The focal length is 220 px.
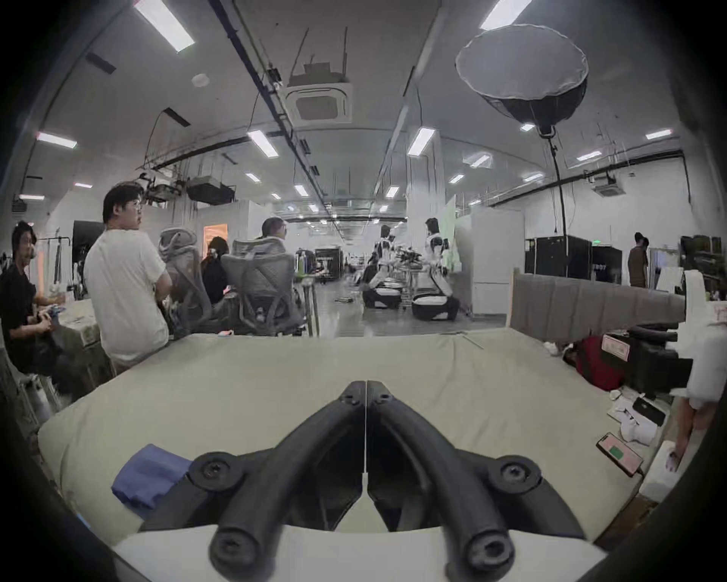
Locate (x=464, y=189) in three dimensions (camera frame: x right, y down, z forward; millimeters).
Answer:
(3392, -3445, 6261)

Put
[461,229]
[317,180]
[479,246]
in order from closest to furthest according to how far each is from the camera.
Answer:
[479,246]
[461,229]
[317,180]

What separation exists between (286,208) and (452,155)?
618.7cm

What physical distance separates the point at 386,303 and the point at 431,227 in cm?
157.1

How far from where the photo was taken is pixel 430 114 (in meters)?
4.33

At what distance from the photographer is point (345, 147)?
6021mm

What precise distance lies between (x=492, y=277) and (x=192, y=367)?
362.7cm

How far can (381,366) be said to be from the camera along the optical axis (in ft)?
2.58

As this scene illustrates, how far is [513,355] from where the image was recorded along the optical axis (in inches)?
30.97

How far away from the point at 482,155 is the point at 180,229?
8.34 m

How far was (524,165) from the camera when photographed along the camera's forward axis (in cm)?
556.6

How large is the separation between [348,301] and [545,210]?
6.62 meters

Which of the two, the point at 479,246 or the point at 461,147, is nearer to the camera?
the point at 479,246

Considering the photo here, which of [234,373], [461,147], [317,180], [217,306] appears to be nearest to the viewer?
[234,373]

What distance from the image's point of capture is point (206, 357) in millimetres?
758

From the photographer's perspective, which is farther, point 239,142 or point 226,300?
point 239,142

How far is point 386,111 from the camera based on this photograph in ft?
14.11

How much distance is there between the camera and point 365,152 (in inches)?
245.39

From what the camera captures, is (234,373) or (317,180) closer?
(234,373)

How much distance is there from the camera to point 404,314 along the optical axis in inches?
137.37

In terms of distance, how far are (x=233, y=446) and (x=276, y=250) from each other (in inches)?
43.77

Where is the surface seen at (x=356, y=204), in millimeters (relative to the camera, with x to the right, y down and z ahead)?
(-271, -3352, 7855)

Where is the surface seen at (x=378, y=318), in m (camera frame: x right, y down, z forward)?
(0.224, 0.414, 3.300)
